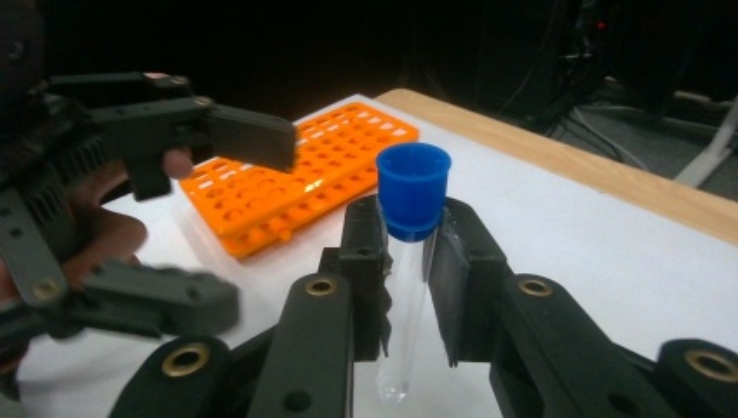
The distance from the orange rack located at (305, 171) to the blue cap located at (413, 199) is 12.5 inches.
Measured from the camera, the blue cap located at (413, 199) is 2.9 inches away.
In camera coordinates, point (594, 61) has a depth of 68.6 inches.
As far as I can tell, the orange rack located at (305, 171) is 15.0 inches from the camera.
